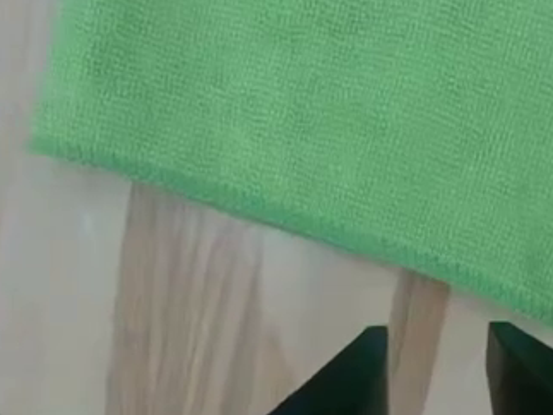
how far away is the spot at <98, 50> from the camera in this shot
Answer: about 19.7 centimeters
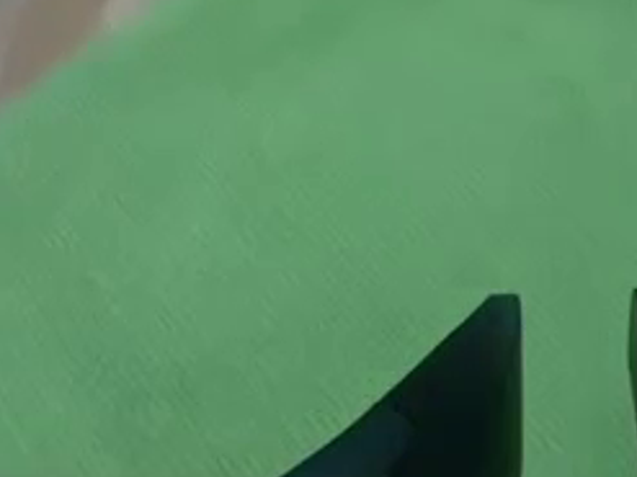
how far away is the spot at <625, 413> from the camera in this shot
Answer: about 15.6 centimeters
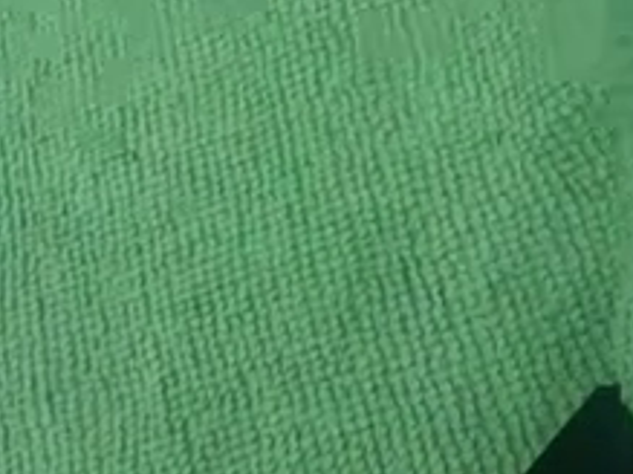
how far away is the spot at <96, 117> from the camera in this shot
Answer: about 14.8 centimeters
